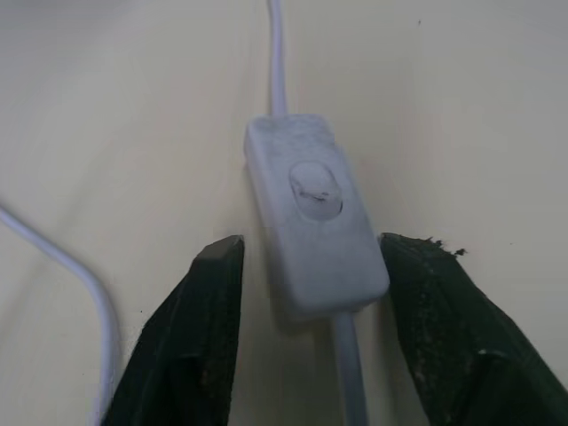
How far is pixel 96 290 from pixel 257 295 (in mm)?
52

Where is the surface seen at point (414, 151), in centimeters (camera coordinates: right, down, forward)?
(4.7, -2.3, 12.5)

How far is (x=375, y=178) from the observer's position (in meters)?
0.121

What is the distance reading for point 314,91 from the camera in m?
0.138

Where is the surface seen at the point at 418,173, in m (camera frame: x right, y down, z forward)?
(0.047, -0.014, 0.121)

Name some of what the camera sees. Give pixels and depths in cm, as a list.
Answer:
- switch (311,226): 8.8 cm

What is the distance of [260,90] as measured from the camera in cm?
14.0

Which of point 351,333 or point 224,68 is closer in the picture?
point 351,333

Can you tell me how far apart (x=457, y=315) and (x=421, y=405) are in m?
0.033

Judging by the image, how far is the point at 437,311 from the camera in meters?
0.069

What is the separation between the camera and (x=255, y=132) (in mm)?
105

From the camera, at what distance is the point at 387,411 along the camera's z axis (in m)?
0.084

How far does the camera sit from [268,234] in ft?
0.307

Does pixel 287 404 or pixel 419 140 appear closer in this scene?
pixel 287 404

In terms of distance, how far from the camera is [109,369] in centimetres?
9.8

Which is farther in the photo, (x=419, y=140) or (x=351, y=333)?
(x=419, y=140)

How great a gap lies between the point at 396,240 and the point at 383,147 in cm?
4.6

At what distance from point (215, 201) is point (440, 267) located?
0.075 meters
